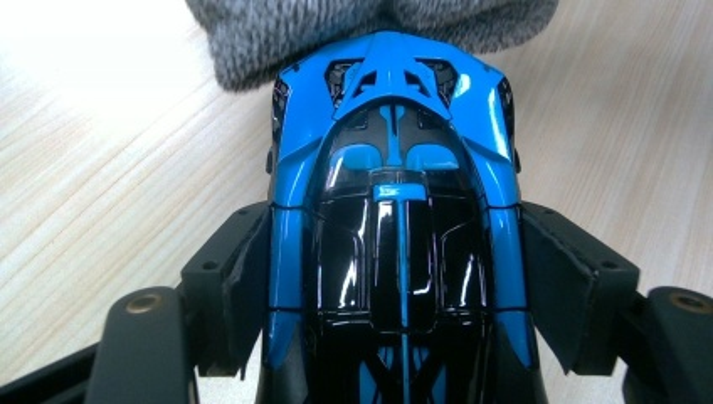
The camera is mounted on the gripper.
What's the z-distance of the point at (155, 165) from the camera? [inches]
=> 7.6 in
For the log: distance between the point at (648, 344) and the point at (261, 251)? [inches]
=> 2.8 in
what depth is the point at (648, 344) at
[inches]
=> 2.2 in
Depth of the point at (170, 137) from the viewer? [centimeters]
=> 20.1 cm
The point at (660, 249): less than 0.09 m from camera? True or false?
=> false
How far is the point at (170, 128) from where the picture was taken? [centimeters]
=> 20.3 cm
